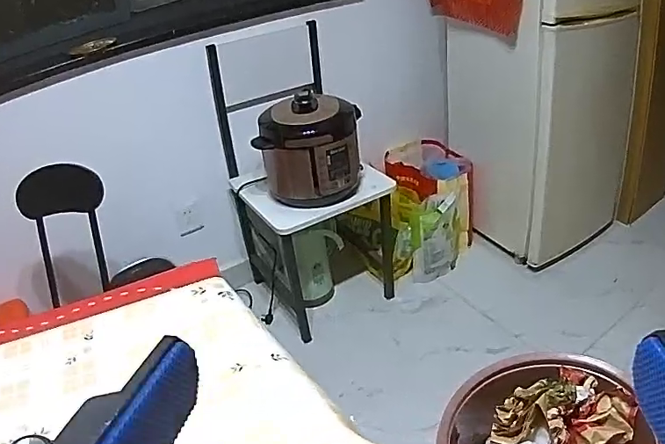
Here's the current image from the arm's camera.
Query: When the black chair near column 61, row 190 and the rice cooker near column 309, row 152 are slid together sideways, which edge of the rice cooker near column 309, row 152 makes contact, left or right?
Result: Left.
Query: As a diptych made by cutting this image in two, which panel omits the black chair near column 61, row 190, left or right?
Result: Right.
